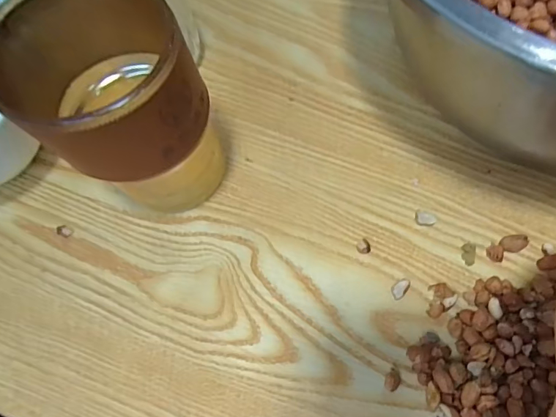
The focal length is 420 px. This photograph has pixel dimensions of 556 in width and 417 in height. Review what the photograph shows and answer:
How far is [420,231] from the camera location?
251mm

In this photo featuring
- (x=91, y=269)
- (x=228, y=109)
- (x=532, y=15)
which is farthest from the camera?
(x=228, y=109)

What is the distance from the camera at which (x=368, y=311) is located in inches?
9.29

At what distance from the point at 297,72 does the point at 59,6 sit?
0.146m

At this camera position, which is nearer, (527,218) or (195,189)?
(527,218)

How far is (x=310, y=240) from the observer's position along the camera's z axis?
0.867ft

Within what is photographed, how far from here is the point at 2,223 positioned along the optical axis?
1.034 ft

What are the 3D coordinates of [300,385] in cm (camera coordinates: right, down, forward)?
(1.3, 9.9, 22.6)

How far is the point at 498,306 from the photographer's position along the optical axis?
21.2cm

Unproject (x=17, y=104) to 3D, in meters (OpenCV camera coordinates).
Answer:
(-0.111, -0.043, 0.218)

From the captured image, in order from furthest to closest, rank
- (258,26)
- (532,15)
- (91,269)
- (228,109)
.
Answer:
(258,26)
(228,109)
(91,269)
(532,15)

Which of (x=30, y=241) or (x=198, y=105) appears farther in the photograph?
(x=30, y=241)

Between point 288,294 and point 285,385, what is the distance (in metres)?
0.053

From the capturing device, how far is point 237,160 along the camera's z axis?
30.2 centimetres

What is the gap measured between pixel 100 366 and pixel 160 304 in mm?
47

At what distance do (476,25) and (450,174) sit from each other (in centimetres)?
11.7

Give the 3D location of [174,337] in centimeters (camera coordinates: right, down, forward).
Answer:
(-5.9, 7.7, 25.5)

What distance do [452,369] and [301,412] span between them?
0.281ft

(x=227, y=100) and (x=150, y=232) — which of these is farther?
(x=227, y=100)

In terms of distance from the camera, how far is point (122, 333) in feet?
0.864

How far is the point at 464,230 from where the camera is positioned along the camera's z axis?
0.807ft

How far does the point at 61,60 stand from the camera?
24.5cm

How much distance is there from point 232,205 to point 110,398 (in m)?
0.133
